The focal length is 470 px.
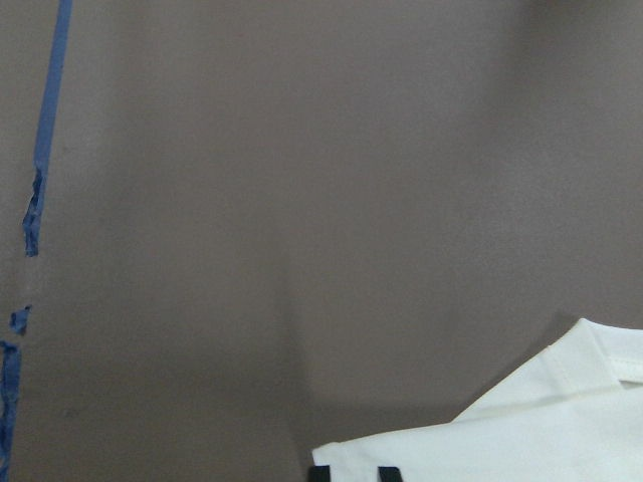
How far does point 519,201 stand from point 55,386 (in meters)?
0.262

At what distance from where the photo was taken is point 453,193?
10.37 inches

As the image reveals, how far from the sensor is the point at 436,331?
0.236 meters

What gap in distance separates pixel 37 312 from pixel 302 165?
16.3cm

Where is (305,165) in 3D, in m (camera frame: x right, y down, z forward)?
(-0.009, -0.046, 0.272)

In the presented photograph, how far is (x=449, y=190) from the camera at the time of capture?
26.4 cm

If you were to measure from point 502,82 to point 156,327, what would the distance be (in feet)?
0.815

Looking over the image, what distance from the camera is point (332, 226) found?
0.258 m

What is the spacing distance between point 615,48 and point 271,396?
29.9 cm

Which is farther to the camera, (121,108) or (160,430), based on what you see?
(121,108)

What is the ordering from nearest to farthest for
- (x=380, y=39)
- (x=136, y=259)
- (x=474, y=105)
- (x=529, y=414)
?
(x=529, y=414) → (x=136, y=259) → (x=474, y=105) → (x=380, y=39)

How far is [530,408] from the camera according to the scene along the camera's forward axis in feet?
0.723

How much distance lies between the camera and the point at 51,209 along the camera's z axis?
26.6cm

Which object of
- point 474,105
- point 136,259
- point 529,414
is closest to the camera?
point 529,414

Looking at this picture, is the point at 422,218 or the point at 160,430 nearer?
the point at 160,430

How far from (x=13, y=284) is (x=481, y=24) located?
322 mm

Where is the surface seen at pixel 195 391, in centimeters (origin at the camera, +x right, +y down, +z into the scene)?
(-6.2, 7.2, 22.9)

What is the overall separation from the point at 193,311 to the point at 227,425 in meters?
0.059

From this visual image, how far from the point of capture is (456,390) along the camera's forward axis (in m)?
0.226

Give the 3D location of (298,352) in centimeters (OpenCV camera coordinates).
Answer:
(-1.2, 5.5, 23.4)

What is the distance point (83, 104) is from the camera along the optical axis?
0.953ft

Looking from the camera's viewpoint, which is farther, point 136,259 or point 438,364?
point 136,259

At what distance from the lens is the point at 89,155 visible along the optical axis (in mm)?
278
